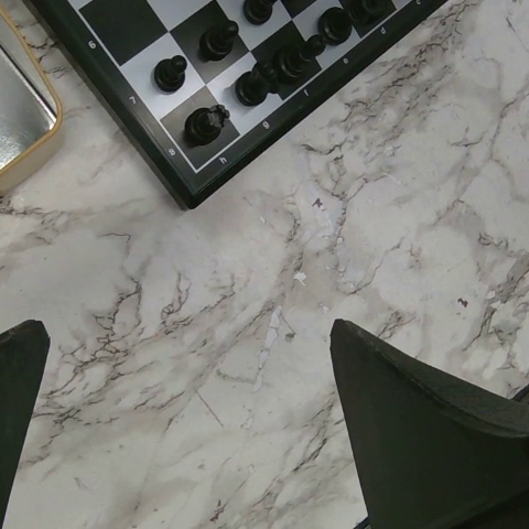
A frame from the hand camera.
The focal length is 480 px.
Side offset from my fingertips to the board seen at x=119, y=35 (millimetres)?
left by 36 millimetres
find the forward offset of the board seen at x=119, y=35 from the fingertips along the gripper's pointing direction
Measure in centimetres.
15.8 centimetres
